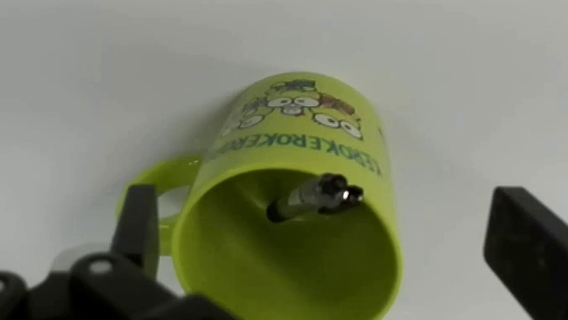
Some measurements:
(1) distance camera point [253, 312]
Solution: I'd estimate 26.4 centimetres.
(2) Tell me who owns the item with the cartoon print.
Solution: I can't tell from the photo who owns it.
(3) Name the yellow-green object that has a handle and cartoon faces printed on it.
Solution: A mug
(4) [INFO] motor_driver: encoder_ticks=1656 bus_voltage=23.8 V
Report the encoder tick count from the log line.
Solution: 1656 ticks
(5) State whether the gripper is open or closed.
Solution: The gripper is open.
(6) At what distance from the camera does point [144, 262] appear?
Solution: The camera is 12.7 centimetres from point [144, 262].
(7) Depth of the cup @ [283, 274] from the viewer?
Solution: Depth: 29.0 centimetres.
